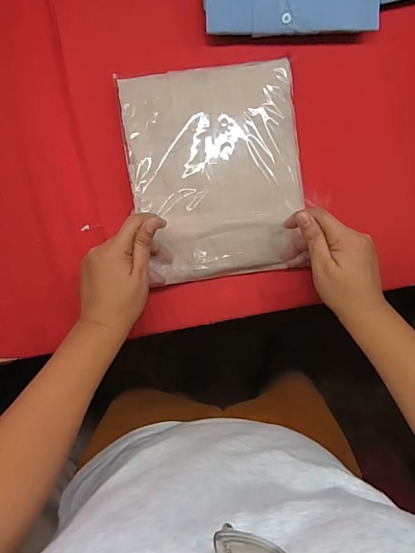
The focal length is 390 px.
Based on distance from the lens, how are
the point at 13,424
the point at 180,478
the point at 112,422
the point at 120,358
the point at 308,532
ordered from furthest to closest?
1. the point at 120,358
2. the point at 112,422
3. the point at 13,424
4. the point at 180,478
5. the point at 308,532

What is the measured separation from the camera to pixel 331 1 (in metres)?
0.458

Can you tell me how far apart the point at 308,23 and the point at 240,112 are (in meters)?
0.133

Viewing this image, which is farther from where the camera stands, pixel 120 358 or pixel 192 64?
pixel 120 358

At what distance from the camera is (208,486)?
0.939ft

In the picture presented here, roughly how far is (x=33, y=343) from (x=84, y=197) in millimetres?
197

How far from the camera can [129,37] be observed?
0.487 meters

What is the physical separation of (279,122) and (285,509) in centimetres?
40.3

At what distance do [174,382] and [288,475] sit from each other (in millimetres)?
953

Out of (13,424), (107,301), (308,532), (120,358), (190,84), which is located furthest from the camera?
(120,358)

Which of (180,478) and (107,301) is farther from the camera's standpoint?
(107,301)

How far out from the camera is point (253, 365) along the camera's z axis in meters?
1.294

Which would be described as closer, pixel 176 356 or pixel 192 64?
pixel 192 64

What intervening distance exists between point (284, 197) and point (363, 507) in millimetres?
340

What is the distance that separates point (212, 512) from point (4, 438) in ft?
0.624

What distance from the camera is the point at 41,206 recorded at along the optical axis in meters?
0.484

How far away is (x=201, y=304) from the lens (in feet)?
1.668

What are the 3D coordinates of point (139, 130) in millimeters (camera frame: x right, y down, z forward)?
(-82, -177, 469)

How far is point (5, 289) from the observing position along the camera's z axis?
491 mm

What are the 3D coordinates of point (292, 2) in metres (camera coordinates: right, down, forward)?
(0.099, -0.319, 0.453)

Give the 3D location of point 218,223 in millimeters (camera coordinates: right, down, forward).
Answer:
(13, -64, 477)

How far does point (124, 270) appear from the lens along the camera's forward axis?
405mm

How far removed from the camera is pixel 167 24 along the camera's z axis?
48.2cm
